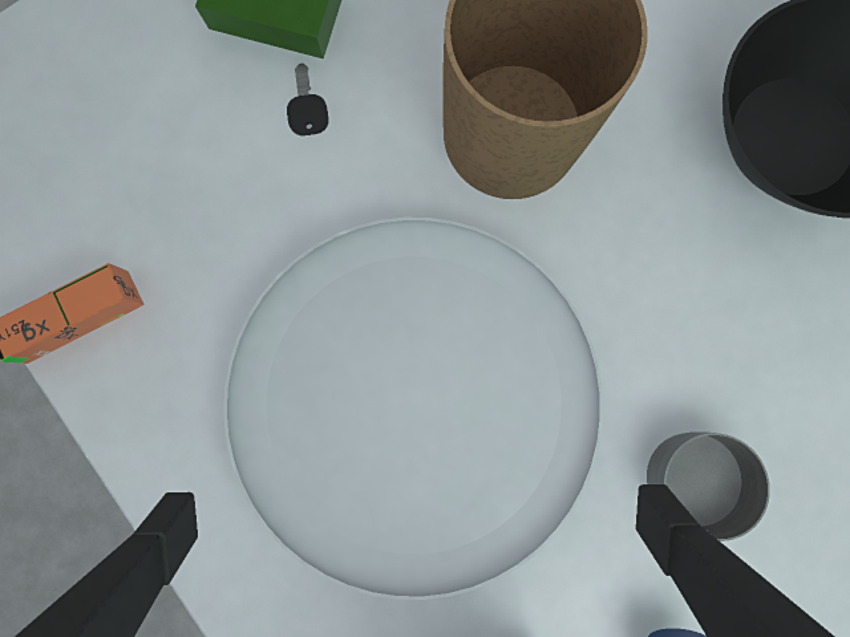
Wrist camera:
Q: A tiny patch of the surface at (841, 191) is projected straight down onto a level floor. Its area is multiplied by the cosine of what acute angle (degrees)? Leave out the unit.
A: 59
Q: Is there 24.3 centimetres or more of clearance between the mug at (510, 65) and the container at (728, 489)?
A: No
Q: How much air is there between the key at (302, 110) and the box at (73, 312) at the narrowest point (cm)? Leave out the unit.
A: 12.7
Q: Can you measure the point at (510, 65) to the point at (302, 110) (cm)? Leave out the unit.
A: 12.8
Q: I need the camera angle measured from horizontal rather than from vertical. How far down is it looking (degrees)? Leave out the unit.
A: 83
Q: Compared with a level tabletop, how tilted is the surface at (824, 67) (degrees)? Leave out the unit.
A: 59
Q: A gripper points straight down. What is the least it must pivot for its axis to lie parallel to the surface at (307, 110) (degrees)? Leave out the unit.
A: 90
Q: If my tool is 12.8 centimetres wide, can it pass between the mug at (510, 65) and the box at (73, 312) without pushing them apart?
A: Yes
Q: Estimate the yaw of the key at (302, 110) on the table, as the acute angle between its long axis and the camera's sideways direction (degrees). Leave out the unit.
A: 82
